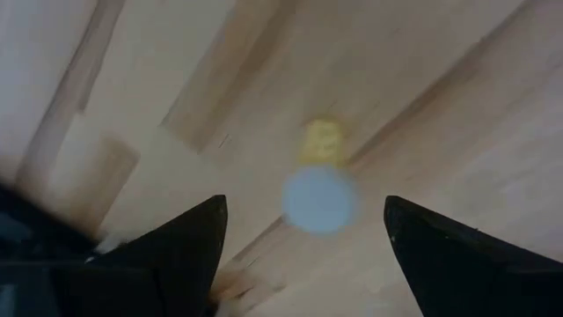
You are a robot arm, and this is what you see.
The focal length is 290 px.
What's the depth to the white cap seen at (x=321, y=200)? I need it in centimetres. Approx. 10.0 cm
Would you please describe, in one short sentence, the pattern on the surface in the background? It has diagonal strips in lighter and darker shades of brown.
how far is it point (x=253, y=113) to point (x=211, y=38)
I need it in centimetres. Approx. 4.2 cm
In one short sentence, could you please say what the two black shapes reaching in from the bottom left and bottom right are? They are the fingers of the gripper.
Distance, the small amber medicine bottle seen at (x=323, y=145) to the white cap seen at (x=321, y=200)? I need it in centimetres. Approx. 6.1 cm
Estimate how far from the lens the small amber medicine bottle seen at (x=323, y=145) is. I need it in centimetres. Approx. 15.7 cm
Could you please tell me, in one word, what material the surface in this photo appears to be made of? Wood
